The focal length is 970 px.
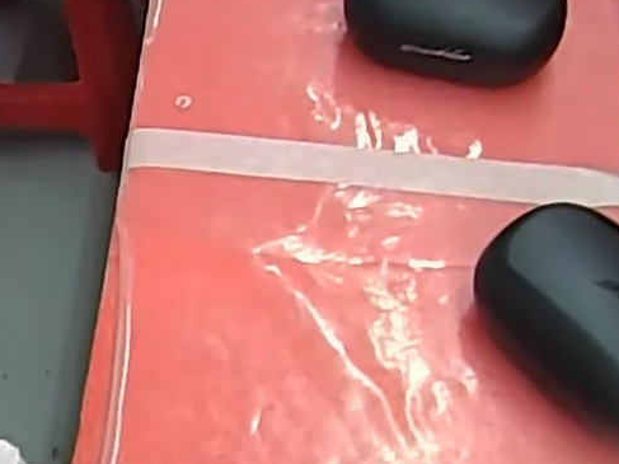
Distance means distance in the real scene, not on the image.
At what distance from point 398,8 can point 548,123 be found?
0.078 metres

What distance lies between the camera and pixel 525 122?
1.307 ft

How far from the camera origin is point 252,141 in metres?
0.378

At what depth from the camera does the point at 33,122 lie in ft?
4.229

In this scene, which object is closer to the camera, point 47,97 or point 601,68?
point 601,68

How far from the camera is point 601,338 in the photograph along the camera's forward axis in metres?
0.293

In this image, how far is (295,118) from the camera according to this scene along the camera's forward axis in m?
0.385

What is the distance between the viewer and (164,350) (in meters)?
0.325

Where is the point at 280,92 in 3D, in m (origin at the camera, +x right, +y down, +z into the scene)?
(-0.012, -0.057, 0.395)

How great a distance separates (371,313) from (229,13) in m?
0.162

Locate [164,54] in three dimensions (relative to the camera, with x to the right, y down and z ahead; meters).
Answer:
(-0.061, -0.075, 0.405)

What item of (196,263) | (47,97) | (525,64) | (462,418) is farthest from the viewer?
(47,97)

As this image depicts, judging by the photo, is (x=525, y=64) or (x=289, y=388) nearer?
(x=289, y=388)

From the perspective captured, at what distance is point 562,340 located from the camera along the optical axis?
30.1cm

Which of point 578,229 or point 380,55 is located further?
point 380,55

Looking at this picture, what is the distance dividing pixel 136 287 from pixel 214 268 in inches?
1.11

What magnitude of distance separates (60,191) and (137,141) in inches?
37.84

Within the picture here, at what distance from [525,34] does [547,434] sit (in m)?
0.155

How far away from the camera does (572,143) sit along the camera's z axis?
39.2 centimetres

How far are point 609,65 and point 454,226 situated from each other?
0.377ft

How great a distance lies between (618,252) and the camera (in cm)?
31.2

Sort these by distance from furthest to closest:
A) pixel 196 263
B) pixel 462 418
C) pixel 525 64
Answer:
pixel 525 64, pixel 196 263, pixel 462 418

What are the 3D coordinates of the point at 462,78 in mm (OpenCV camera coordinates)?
(61, -62, 396)
